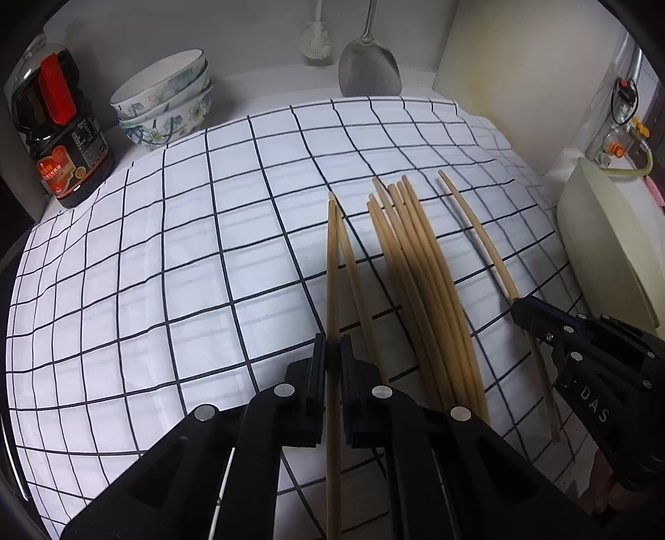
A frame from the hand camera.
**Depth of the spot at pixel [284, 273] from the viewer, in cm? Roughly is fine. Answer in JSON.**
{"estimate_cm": 16}

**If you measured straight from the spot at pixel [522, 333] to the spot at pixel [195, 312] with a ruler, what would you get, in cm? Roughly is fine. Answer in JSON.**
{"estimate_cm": 24}

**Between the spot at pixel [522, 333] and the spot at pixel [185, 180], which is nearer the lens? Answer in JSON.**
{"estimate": "spot at pixel [522, 333]"}

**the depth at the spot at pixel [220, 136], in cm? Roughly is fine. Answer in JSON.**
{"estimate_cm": 21}

